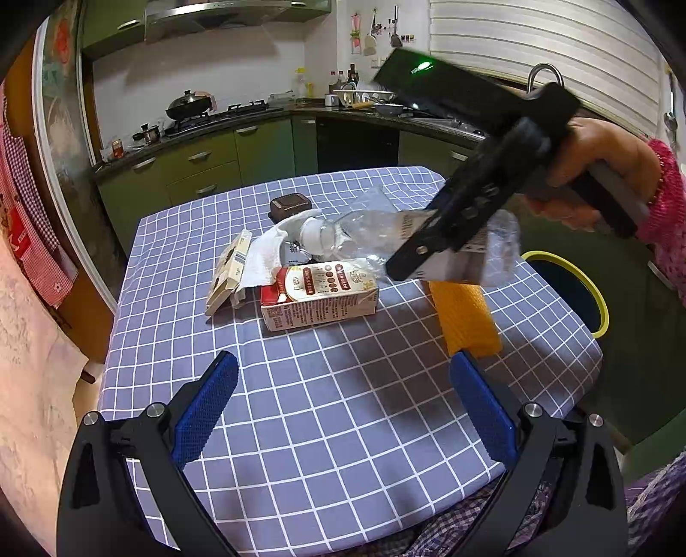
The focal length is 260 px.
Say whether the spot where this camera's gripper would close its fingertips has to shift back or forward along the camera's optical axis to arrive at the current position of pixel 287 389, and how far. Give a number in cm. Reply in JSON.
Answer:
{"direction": "forward", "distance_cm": 7.9}

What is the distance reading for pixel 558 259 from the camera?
42.2 cm

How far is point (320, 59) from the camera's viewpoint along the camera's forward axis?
4.956 ft

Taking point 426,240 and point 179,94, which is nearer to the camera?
point 426,240

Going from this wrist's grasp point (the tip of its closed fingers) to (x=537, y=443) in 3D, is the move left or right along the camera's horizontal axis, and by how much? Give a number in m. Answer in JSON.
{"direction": "right", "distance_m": 0.056}

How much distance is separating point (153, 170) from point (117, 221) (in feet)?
1.180

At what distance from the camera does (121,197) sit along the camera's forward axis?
1.028 metres

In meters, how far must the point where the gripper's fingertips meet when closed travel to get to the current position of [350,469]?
0.107

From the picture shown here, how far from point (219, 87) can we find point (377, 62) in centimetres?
114.8

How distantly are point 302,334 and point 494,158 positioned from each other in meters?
0.220

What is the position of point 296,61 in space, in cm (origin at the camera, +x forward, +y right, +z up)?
(159.6, -36.0, 184.8)

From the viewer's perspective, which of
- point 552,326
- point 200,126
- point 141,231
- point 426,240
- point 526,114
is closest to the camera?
point 526,114

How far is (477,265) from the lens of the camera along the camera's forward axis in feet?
0.536

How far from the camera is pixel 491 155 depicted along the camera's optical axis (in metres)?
0.100

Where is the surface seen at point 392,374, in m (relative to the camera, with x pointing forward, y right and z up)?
(0.220, 0.046, -0.081)

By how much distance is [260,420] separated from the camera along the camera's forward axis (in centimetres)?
18.8

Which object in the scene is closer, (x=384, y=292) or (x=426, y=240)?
(x=426, y=240)

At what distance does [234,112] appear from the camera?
1391 mm

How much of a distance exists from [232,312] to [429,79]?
0.278 meters

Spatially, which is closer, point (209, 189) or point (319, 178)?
point (319, 178)

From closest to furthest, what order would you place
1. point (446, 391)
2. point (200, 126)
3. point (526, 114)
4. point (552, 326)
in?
point (526, 114) < point (446, 391) < point (552, 326) < point (200, 126)

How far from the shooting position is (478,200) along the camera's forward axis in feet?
0.368

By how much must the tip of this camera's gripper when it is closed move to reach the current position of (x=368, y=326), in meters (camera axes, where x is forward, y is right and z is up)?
(0.131, 0.028, -0.009)

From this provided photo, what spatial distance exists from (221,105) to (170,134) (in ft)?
1.808

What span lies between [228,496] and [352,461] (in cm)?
10.1

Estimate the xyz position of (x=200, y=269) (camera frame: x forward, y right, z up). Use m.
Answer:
(0.331, -0.194, 0.018)

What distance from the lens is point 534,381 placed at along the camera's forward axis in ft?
0.651
